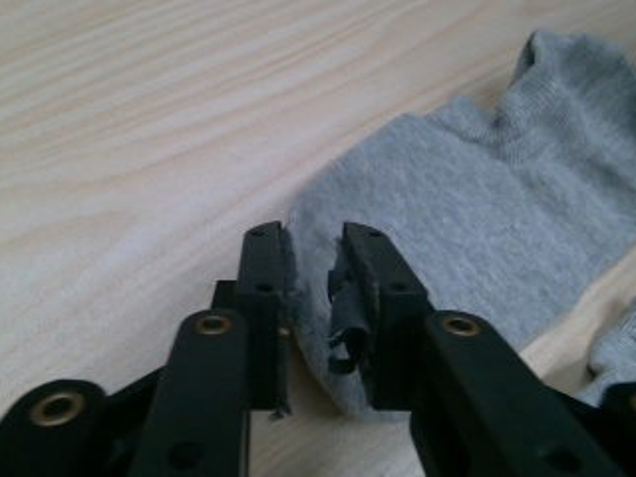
What's the range from the camera to the surface at (342, 313)?
A) 152 mm
B) 83 mm
C) 278 mm
D) 46 mm
-> B)
How far off is the surface at (52, 350) from the surface at (336, 98)?
A) 241 mm
B) 464 mm
C) 126 mm
-> C)
Which lies at the greater depth: the surface at (631, 34) or the surface at (392, 396)?
A) the surface at (631, 34)
B) the surface at (392, 396)
-> A)
Would the surface at (322, 271) be farther from the viewpoint than the surface at (418, 338)?
A) Yes
B) No
-> A)
Depth reading at the surface at (52, 350)?
A) 61 mm
B) 103 mm
-> B)
How far does the camera sit from the surface at (336, 98)?
A) 337 mm
B) 163 mm
-> B)
